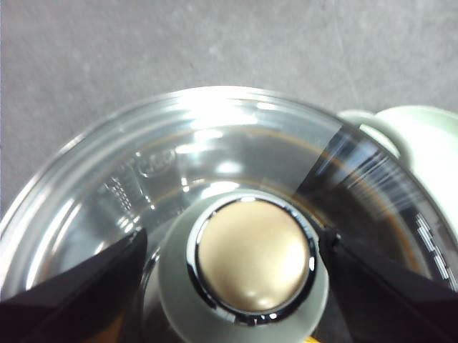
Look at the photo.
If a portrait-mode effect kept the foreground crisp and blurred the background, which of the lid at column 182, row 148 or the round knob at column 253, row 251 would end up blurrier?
the lid
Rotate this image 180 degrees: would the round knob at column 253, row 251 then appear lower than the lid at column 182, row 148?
no
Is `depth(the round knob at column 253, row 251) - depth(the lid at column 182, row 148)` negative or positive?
negative
